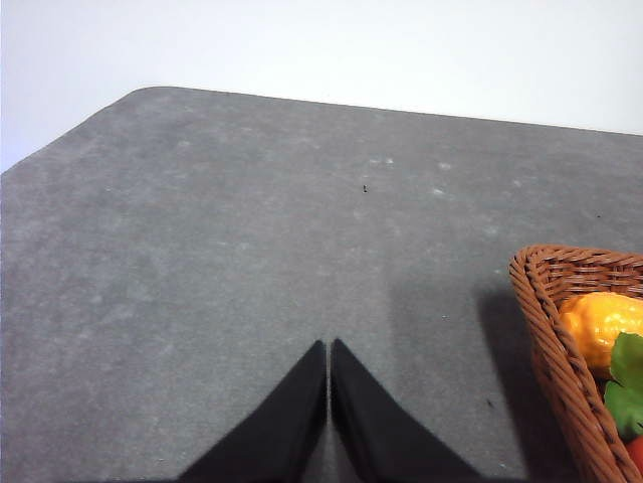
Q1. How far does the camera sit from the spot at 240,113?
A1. 65.4cm

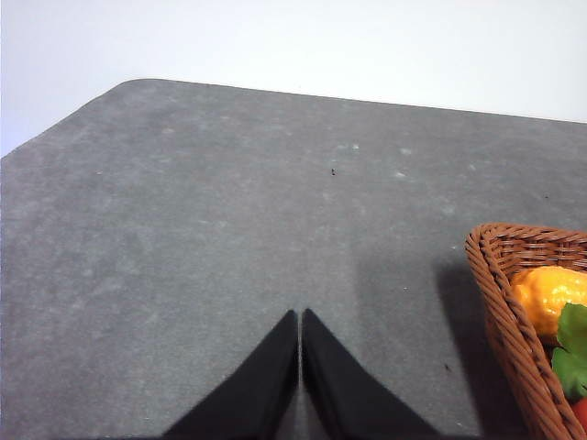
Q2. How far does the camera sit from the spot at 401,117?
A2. 66.9cm

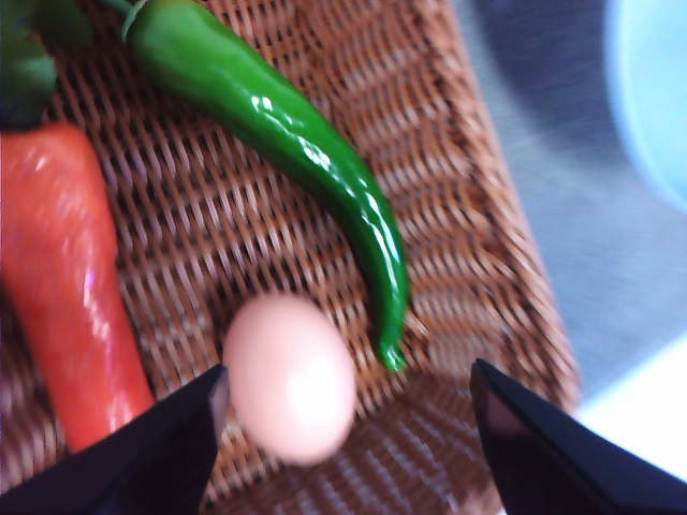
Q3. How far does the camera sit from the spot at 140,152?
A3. 18.2cm

